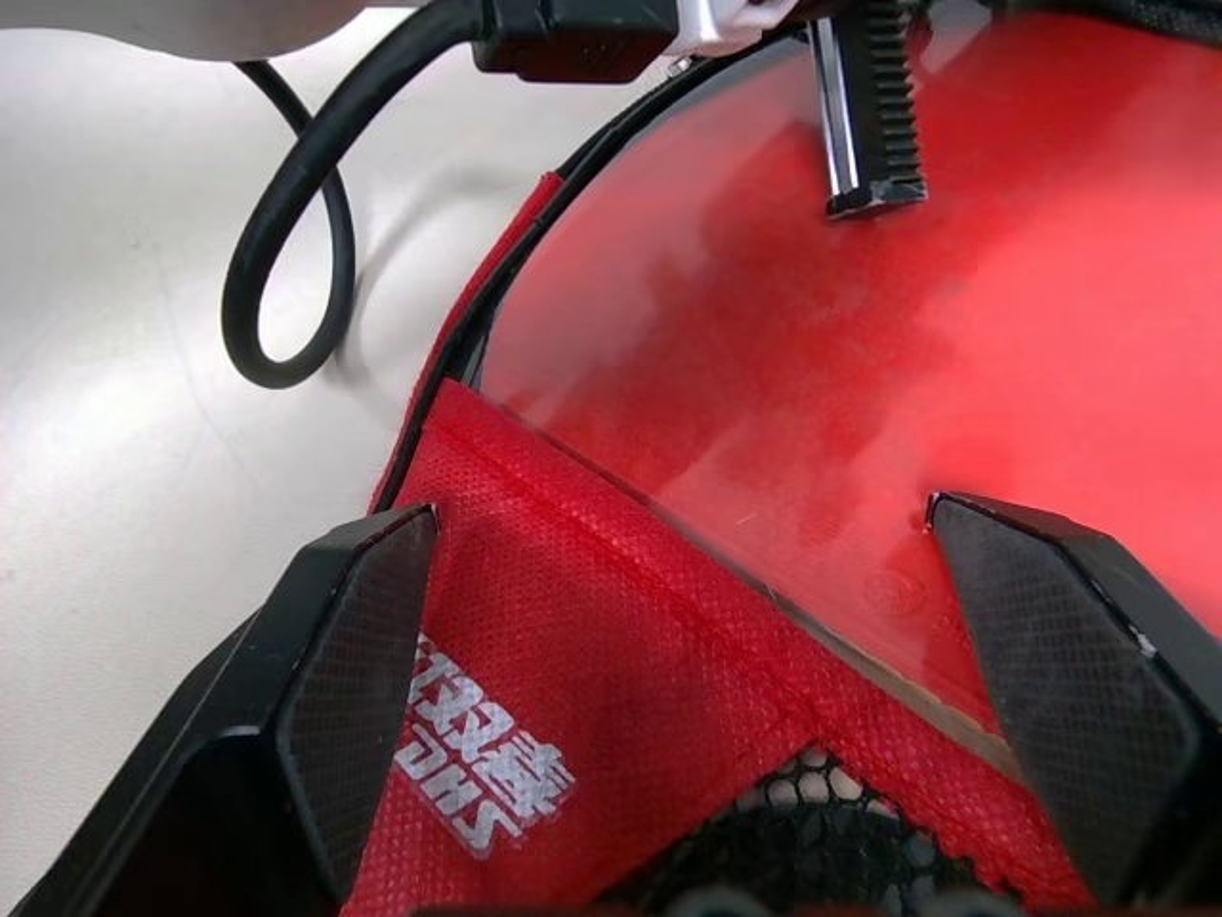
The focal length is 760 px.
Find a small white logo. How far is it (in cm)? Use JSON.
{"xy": [489, 755], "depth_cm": 9.9}
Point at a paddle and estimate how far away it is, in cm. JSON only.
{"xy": [821, 365], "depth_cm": 11.9}
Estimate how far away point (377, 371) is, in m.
0.158
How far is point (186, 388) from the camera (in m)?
0.167
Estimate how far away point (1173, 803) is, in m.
0.060
